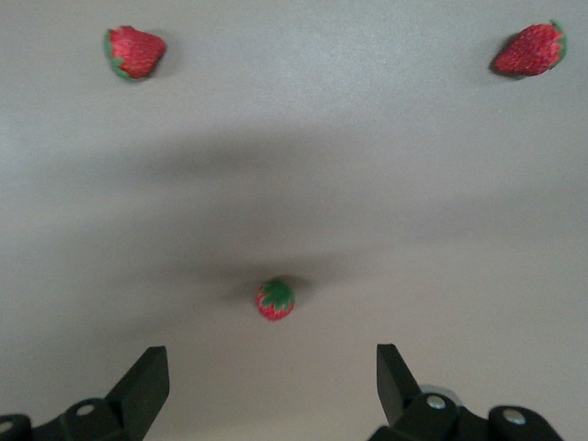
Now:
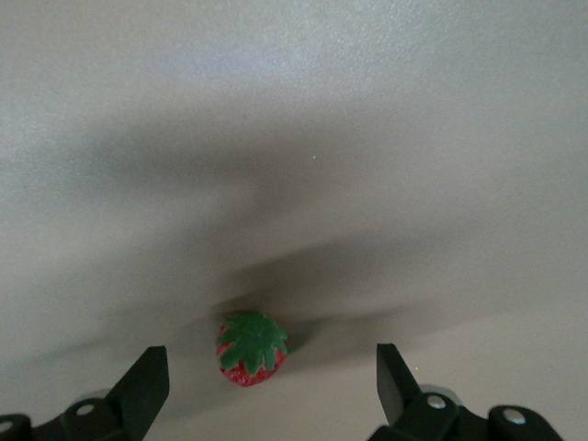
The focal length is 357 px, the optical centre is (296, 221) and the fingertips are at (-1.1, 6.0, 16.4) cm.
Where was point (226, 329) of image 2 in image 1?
[263, 288]
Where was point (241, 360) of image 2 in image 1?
[272, 304]
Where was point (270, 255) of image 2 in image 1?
[293, 249]
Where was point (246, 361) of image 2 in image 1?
[275, 305]
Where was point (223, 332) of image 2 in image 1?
[262, 289]
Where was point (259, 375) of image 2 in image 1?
[281, 314]
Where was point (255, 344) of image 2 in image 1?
[280, 296]
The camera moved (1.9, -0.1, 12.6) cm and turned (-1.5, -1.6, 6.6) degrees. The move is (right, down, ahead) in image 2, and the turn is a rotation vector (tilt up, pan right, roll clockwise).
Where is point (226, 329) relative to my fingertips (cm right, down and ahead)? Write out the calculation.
Same point in image 1: (263, 288)
Lens distortion: small
With the camera's turn undone = (263, 288) rotated by (1.5, 1.6, -6.6) degrees = (280, 281)
Parallax in x = 280 − 226 = 54 px
Pixels from centre = 280 − 296 = -16 px
Depth = (focal length × move right − pixels from centre × move ahead) ÷ parallax = (357 × 1.9 − (-16) × 12.6) ÷ 54 = (678.3 − (-201.6)) ÷ 54 = 879.9 ÷ 54 = 16.3 cm
Right of the camera = (x − centre x) × depth ÷ focal length = (226 − 296) × 16.3 ÷ 357 = -3.2 cm
Down from the camera = (y − centre y) × depth ÷ focal length = (329 − 221) × 16.3 ÷ 357 = 4.9 cm
Offset = (right, down, depth) − fingertips = (-3.2, 4.9, 16.3) − (-1.1, 6.0, 16.4) = (-2.1, -1.1, -0.1) cm
Between the fingers? maybe
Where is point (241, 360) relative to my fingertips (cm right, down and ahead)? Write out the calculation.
Same point in image 1: (272, 304)
Lens distortion: small
With the camera's turn undone = (272, 304) rotated by (1.5, 1.6, -6.6) degrees = (291, 296)
Parallax in y = 296 − 360 = -64 px
Pixels from centre = 296 − 221 = 75 px
Depth = (focal length × move down − pixels from centre × move ahead) ÷ parallax = (357 × (-0.1) − 75 × 12.6) ÷ (-64) = (-35.7 − 945) ÷ (-64) = -980.7 ÷ (-64) = 15.3 cm
Right of the camera = (x − centre x) × depth ÷ focal length = (241 − 296) × 15.3 ÷ 357 = -2.4 cm
Down from the camera = (y − centre y) × depth ÷ focal length = (360 − 221) × 15.3 ÷ 357 = 6.0 cm
Offset = (right, down, depth) − fingertips = (-2.4, 6.0, 15.3) − (-1.1, 6.0, 16.4) = (-1.3, 0.0, -1.1) cm
Between the fingers? yes
